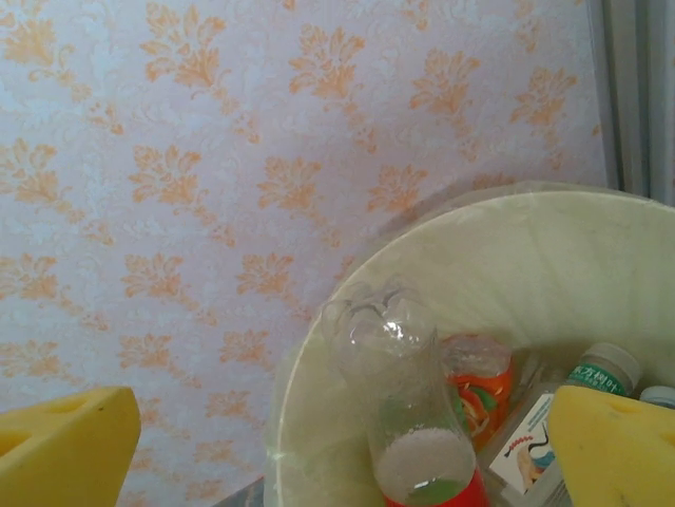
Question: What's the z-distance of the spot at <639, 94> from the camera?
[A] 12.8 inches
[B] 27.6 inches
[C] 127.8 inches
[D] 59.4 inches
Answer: A

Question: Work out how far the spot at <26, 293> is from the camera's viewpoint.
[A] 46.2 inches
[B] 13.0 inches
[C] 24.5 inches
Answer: B

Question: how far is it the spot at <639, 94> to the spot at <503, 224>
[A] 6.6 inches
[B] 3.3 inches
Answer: A

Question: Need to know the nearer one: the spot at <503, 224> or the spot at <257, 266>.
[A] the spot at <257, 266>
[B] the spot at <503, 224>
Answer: B

